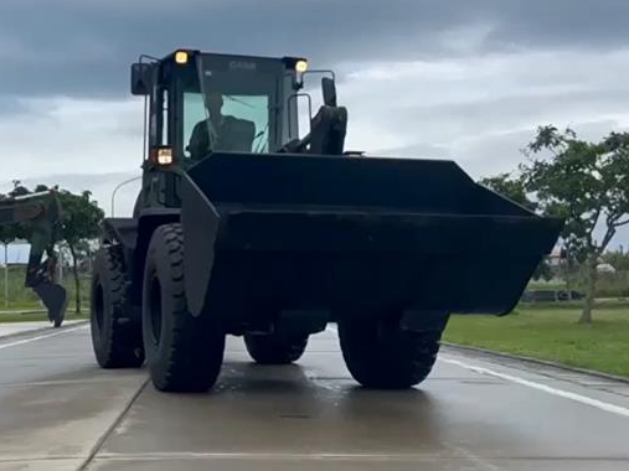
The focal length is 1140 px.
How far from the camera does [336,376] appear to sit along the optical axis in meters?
13.1

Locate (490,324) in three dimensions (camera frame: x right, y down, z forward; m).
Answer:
(5.44, 2.76, 35.83)

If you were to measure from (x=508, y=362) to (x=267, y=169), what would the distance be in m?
8.76

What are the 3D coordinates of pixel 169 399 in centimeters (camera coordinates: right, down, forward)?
(-127, 145, 992)

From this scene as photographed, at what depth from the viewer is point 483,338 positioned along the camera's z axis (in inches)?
1006

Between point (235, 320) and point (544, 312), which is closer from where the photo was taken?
point (235, 320)

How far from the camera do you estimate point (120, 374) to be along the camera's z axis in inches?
507

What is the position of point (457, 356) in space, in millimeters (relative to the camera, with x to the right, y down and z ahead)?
(2263, 1929, 18354)

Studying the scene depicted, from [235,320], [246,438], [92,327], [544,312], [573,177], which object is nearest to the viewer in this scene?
[246,438]

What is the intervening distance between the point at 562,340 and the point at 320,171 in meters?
16.2

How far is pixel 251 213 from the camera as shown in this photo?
8049mm

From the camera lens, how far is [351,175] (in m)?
9.51

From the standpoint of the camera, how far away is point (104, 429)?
8.04 metres

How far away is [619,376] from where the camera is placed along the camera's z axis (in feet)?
46.3

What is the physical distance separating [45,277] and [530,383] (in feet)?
23.5

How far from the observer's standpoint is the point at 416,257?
8.67m

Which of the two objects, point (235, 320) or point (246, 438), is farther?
point (235, 320)

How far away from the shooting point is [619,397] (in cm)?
1119

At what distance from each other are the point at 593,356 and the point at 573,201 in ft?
51.9

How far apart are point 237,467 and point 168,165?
5.56 meters

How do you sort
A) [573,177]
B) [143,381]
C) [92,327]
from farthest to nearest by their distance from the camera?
[573,177]
[92,327]
[143,381]

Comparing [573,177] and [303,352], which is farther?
[573,177]

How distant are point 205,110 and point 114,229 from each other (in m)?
2.06
